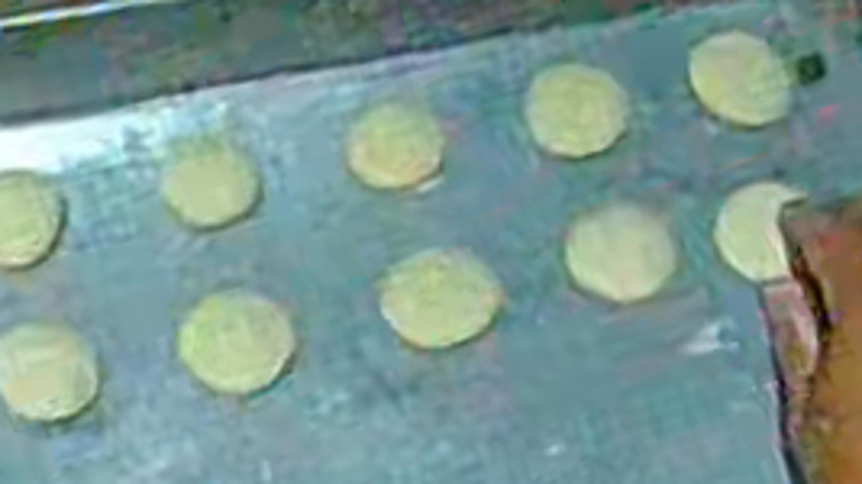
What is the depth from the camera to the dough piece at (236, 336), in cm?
65.1
